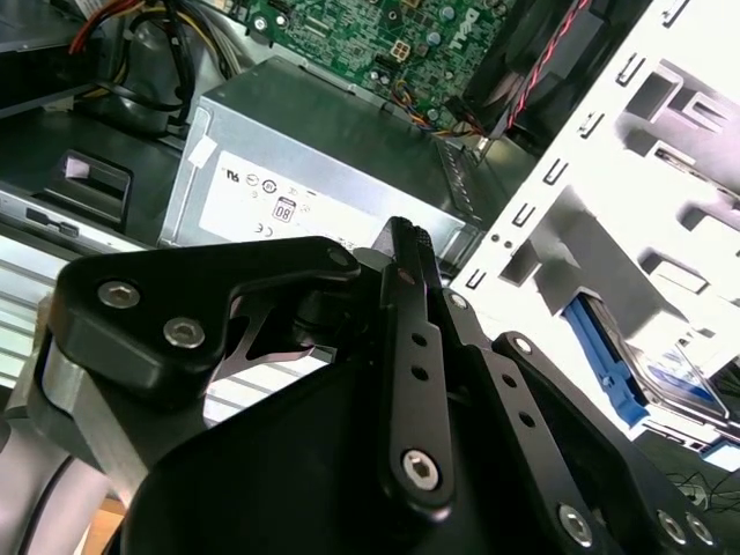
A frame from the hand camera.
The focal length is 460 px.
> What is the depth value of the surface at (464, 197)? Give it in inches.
9.8 inches
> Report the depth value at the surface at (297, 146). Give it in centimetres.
20.1 centimetres
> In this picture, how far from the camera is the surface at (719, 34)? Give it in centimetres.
30.7 centimetres
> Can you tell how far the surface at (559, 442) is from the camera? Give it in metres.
0.096 metres
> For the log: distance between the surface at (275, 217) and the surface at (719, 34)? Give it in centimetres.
32.5 centimetres
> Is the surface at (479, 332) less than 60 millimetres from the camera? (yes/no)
no
